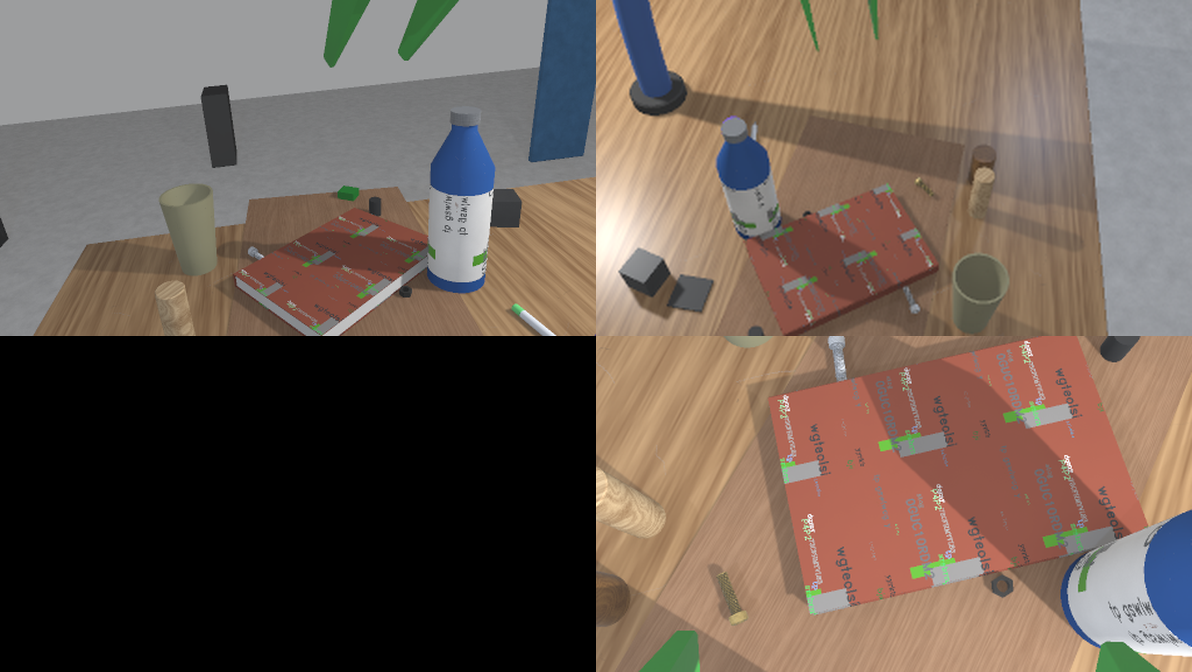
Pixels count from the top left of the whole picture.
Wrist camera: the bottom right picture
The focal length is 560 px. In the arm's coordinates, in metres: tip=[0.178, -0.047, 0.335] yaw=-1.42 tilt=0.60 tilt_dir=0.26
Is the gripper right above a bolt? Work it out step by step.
Bolt: at (732, 600)
Where the gripper would land if it went straight down: (887, 643)
Error right in the picture ≈ -0.104 m
Error up in the picture ≈ 0.026 m
Picture right, in the arm's axes = (cos(yaw), sin(yaw)) = (cos(-1.42), sin(-1.42)) = (0.150, -0.989)
Picture up, in the arm's axes = (-sin(yaw), cos(yaw)) = (0.989, 0.150)
Move = error right × picture right + error up × picture up = -0.104 × (0.150, -0.989) + 0.026 × (0.989, 0.150) = (0.010, 0.107) m
Goal = tip + move = (0.178, -0.047) + (0.010, 0.107) = (0.188, 0.060) m
Length of the move = √(0.010² + 0.107²) = 0.107 m
Lined up (within 0.02 m)? 0.107 ≥ 0.02, so no
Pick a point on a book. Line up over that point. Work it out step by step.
Book: at (951, 470)
Where the gripper would land if it went straight down: (887, 643)
Error right in the picture ≈ 0.041 m
Error up in the picture ≈ 0.114 m
Picture right, in the arm's axes = (cos(yaw), sin(yaw)) = (cos(-1.42), sin(-1.42)) = (0.150, -0.989)
Picture up, in the arm's axes = (-sin(yaw), cos(yaw)) = (0.989, 0.150)
Move = error right × picture right + error up × picture up = 0.041 × (0.150, -0.989) + 0.114 × (0.989, 0.150) = (0.119, -0.023) m
Goal = tip + move = (0.178, -0.047) + (0.119, -0.023) = (0.297, -0.070) m
Length of the move = √(0.119² + (-0.023)²) = 0.121 m
Already lined up (within 0.02 m)? 0.121 ≥ 0.02, so no
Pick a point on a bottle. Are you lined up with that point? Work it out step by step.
Bottle: at (1175, 586)
Where the gripper would land if it went straight down: (887, 643)
Error right in the picture ≈ 0.116 m
Error up in the picture ≈ 0.028 m
Picture right, in the arm's axes = (cos(yaw), sin(yaw)) = (cos(-1.42), sin(-1.42)) = (0.150, -0.989)
Picture up, in the arm's axes = (-sin(yaw), cos(yaw)) = (0.989, 0.150)
Move = error right × picture right + error up × picture up = 0.116 × (0.150, -0.989) + 0.028 × (0.989, 0.150) = (0.045, -0.111) m
Goal = tip + move = (0.178, -0.047) + (0.045, -0.111) = (0.223, -0.158) m
Length of the move = √(0.045² + (-0.111)²) = 0.120 m
Lined up (within 0.02 m)? 0.120 ≥ 0.02, so no
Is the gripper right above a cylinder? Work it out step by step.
Cylinder: at (610, 501)
Where the gripper would land if it went straight down: (887, 643)
Error right in the picture ≈ -0.161 m
Error up in the picture ≈ 0.075 m
Picture right, in the arm's axes = (cos(yaw), sin(yaw)) = (cos(-1.42), sin(-1.42)) = (0.150, -0.989)
Picture up, in the arm's axes = (-sin(yaw), cos(yaw)) = (0.989, 0.150)
Move = error right × picture right + error up × picture up = -0.161 × (0.150, -0.989) + 0.075 × (0.989, 0.150) = (0.050, 0.170) m
Goal = tip + move = (0.178, -0.047) + (0.050, 0.170) = (0.228, 0.123) m
Length of the move = √(0.050² + 0.170²) = 0.177 m
Lined up (within 0.02 m)? 0.177 ≥ 0.02, so no
